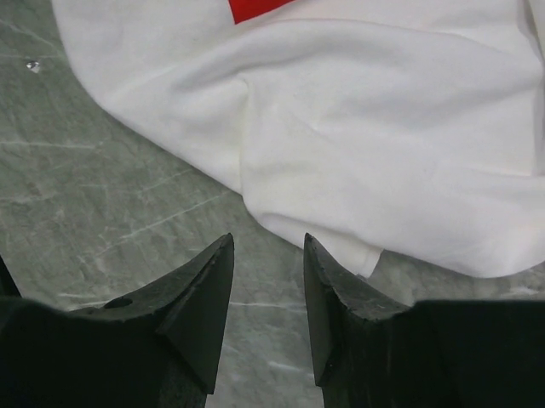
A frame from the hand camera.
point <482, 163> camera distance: 21.6 centimeters.
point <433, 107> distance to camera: 20.9 centimeters.
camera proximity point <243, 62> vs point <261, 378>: Point <243, 62>.
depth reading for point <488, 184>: 21.8 centimeters.
